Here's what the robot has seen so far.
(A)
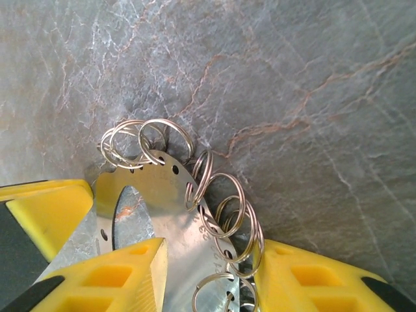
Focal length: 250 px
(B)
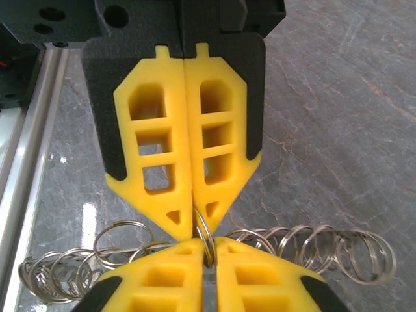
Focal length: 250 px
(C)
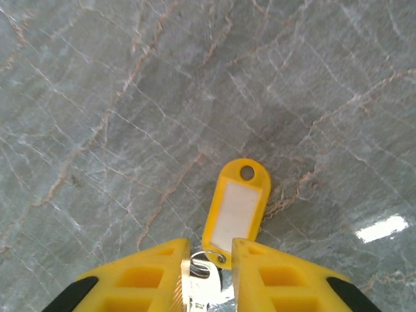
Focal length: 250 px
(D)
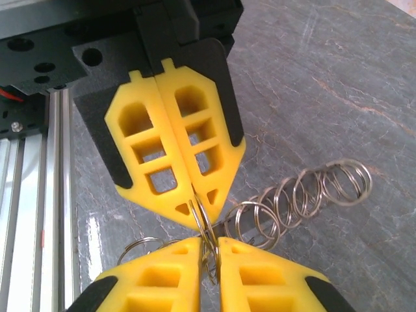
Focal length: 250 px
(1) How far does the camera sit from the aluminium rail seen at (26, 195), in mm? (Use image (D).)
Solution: The aluminium rail seen at (26, 195) sits about 303 mm away.
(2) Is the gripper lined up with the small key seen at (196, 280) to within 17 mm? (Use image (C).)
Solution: no
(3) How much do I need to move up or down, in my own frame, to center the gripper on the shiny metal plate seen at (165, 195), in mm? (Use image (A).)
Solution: Looks like 4 mm up.
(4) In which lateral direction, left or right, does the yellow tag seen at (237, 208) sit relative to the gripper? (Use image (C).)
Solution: For the yellow tag seen at (237, 208), it's right.
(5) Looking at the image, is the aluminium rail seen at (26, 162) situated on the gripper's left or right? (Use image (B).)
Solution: Left!
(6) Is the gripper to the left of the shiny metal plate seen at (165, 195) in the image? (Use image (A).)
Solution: no
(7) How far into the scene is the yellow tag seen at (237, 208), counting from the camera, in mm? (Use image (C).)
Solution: It's about 107 mm away.
